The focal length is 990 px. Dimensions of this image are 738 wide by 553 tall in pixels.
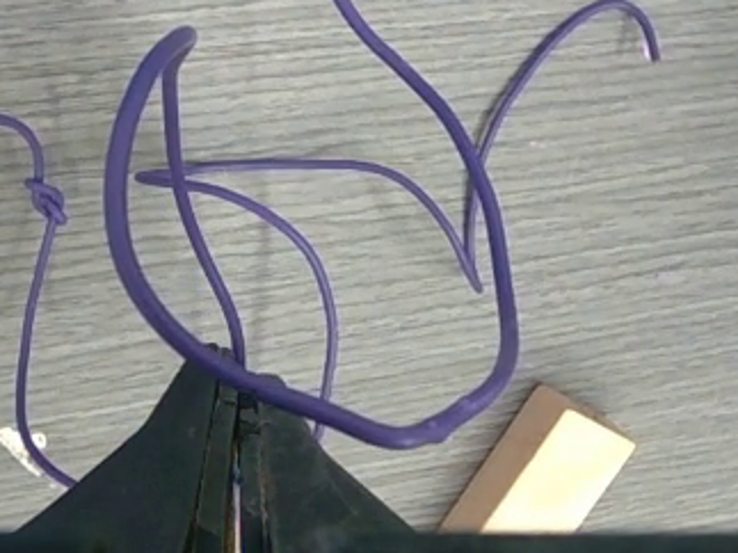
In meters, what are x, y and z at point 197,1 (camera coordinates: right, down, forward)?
(-0.035, -0.056, 0.196)

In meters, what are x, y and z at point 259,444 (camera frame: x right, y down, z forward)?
(-0.012, 0.018, 0.105)

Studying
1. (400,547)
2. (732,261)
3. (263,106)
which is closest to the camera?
(400,547)

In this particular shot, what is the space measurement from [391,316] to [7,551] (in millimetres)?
201

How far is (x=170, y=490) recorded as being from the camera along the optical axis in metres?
0.089

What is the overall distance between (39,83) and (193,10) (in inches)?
1.34

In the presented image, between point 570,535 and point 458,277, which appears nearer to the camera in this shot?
point 570,535

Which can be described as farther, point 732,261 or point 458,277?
point 732,261

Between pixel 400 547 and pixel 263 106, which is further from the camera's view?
pixel 263 106

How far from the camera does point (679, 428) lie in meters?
0.272

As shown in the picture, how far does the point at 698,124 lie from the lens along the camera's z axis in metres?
0.242

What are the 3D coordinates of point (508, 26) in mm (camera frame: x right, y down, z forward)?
(30, -54, 218)

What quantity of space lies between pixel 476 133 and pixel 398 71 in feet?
0.081

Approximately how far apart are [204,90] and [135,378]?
0.066 meters

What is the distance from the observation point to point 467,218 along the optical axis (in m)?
0.231

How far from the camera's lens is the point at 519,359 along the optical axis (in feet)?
0.815

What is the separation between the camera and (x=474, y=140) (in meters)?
0.225

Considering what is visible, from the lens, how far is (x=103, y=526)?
80 millimetres

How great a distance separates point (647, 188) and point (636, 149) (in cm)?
1.1

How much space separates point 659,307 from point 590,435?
38 mm

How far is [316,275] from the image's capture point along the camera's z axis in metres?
0.224

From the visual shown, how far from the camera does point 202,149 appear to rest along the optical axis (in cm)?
20.6

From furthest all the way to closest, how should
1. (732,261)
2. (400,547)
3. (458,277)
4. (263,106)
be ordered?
(732,261), (458,277), (263,106), (400,547)
